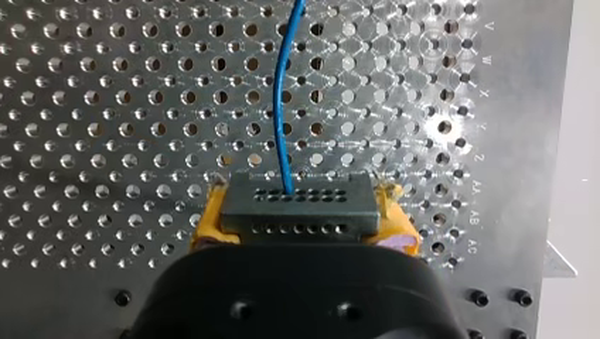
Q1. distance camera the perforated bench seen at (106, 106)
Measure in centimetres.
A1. 27.7cm

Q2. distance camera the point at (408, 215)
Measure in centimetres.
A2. 29.4cm

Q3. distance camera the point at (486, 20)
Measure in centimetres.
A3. 26.6cm

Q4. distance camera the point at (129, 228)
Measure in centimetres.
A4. 30.0cm

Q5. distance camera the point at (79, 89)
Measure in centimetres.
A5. 27.3cm

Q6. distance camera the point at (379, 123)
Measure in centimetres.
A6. 28.2cm

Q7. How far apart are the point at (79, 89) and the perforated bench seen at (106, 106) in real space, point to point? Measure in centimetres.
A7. 1.9cm

